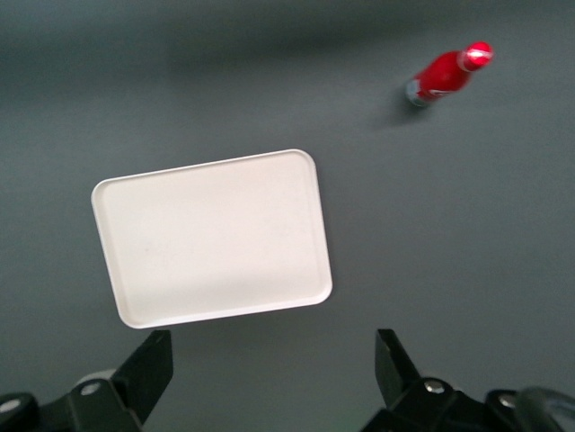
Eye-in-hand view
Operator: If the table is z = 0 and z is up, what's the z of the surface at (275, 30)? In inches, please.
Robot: 0.0in
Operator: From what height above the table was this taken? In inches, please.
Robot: 23.0in
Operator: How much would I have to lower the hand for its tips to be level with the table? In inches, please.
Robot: 17.2in
